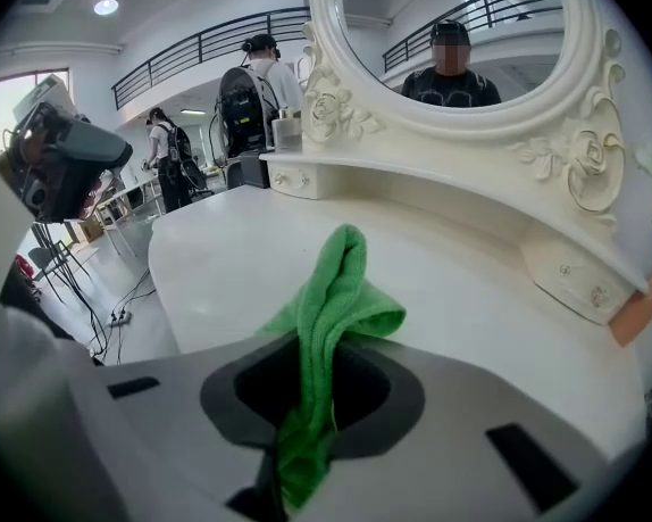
1. So is the point at [334, 88] further from the camera than 50 centimeters, would you say? (Y/N)
N
2. Point to the cloth, then give the depth in centimeters.
[329, 322], 9.3 centimeters
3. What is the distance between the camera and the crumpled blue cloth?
no crumpled blue cloth in this image
